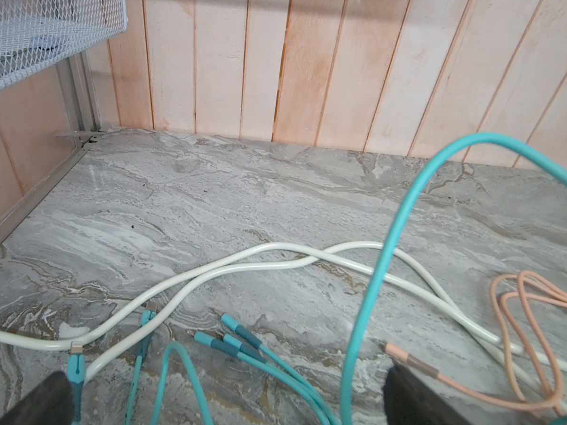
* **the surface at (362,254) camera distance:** 308 millimeters.
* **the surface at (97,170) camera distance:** 343 millimeters.
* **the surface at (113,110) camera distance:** 456 millimeters.
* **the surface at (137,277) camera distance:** 244 millimeters.
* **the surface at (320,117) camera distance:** 479 millimeters.
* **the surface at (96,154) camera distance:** 368 millimeters.
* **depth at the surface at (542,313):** 293 millimeters.
